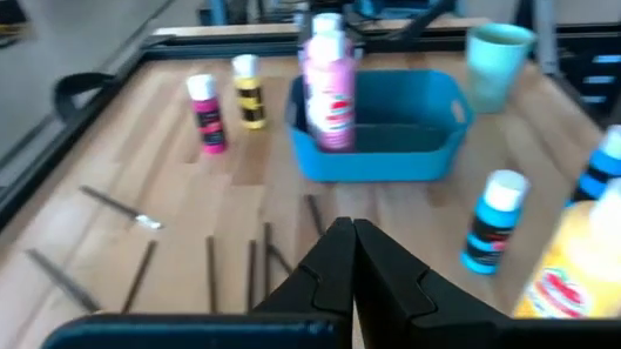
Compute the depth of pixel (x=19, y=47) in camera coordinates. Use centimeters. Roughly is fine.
I'd estimate 326 cm.
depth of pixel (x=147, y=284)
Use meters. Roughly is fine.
0.35 m or so.
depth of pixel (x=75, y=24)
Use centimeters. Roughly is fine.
367 cm or so.
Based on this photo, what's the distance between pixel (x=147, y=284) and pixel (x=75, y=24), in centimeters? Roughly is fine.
roughly 422 cm
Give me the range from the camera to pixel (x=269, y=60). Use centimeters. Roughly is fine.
Roughly 73 cm from the viewpoint.
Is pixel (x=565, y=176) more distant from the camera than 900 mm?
no
